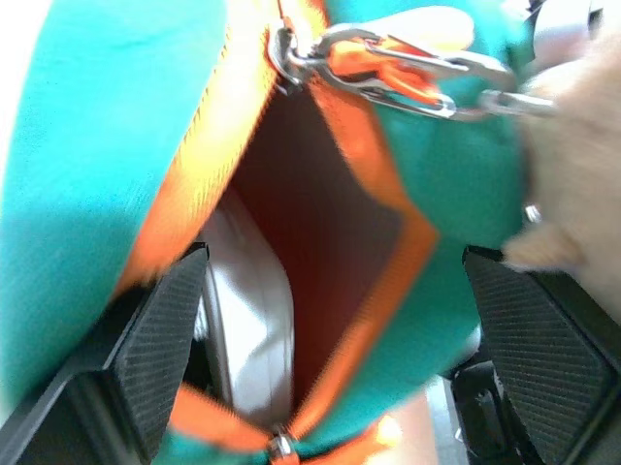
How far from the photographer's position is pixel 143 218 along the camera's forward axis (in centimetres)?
6.7

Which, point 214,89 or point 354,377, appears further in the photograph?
point 354,377

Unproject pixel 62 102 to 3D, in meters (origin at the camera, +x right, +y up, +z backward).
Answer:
(-0.042, 0.023, -0.065)

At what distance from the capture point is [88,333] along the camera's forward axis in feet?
0.209

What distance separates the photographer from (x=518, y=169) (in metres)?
0.084

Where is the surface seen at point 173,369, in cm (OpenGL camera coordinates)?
(-2.8, -2.8, -7.8)

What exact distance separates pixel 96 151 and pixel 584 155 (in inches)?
3.46

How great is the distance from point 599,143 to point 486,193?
0.93 inches

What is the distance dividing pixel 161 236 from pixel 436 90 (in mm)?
62

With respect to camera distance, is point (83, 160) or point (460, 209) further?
point (460, 209)

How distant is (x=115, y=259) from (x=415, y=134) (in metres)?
0.065

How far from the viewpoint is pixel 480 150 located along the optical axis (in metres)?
0.084

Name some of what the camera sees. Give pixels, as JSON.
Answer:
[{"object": "white box", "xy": [251, 315]}]

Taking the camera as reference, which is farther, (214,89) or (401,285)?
(401,285)

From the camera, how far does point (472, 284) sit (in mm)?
96

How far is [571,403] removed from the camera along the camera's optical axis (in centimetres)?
6.4

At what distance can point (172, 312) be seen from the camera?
0.253 feet

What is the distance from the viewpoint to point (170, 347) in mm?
77
